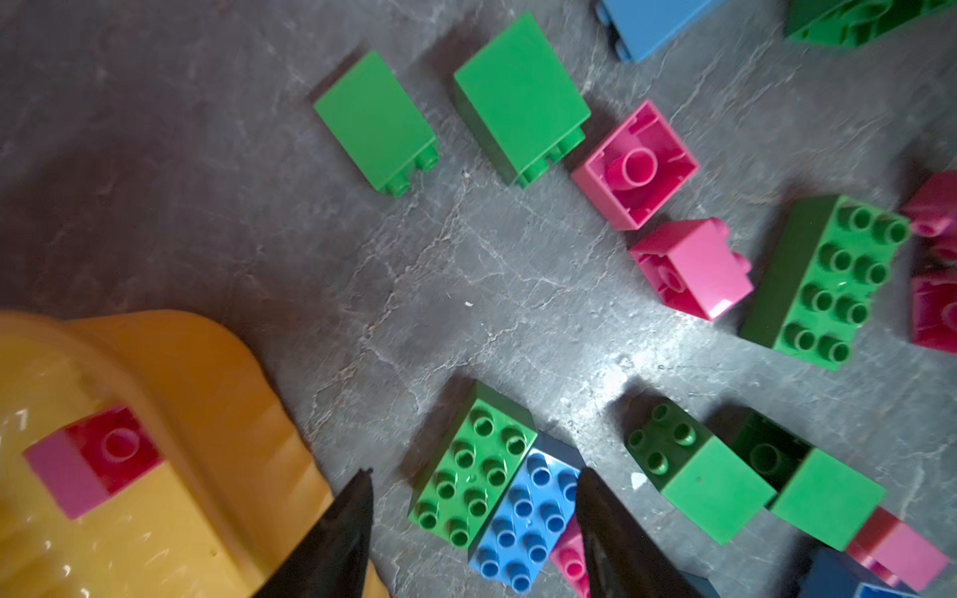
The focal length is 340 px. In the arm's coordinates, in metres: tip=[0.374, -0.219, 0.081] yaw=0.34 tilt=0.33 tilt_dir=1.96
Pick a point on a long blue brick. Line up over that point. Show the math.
Long blue brick: at (526, 517)
Spot straight below the gripper: (473, 404)
Offset right in the picture ≈ 0.024 m
Offset up in the picture ≈ -0.049 m
Picture right, in the arm's axes = (cos(yaw), sin(yaw)) = (cos(0.34), sin(0.34)) = (0.943, 0.333)
Picture up, in the arm's axes = (-sin(yaw), cos(yaw)) = (-0.333, 0.943)
Move = offset right × picture right + offset up × picture up = 0.024 × (0.943, 0.333) + (-0.049) × (-0.333, 0.943) = (0.039, -0.038) m
New position = tip + move = (0.374, -0.219) + (0.039, -0.038) = (0.413, -0.257) m
Distance to move = √(0.039² + (-0.038)²) = 0.054 m
Already lined up (within 0.02 m)? 0.054 ≥ 0.02, so no
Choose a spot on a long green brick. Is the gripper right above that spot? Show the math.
Long green brick: at (469, 486)
Spot straight below the gripper: (473, 404)
Offset right in the picture ≈ -0.002 m
Offset up in the picture ≈ -0.038 m
Picture right, in the arm's axes = (cos(yaw), sin(yaw)) = (cos(0.34), sin(0.34)) = (0.943, 0.333)
Picture up, in the arm's axes = (-sin(yaw), cos(yaw)) = (-0.333, 0.943)
Move = offset right × picture right + offset up × picture up = -0.002 × (0.943, 0.333) + (-0.038) × (-0.333, 0.943) = (0.011, -0.036) m
New position = tip + move = (0.374, -0.219) + (0.011, -0.036) = (0.385, -0.255) m
Distance to move = √(0.011² + (-0.036)²) = 0.038 m
Lined up (within 0.02 m)? 0.038 ≥ 0.02, so no
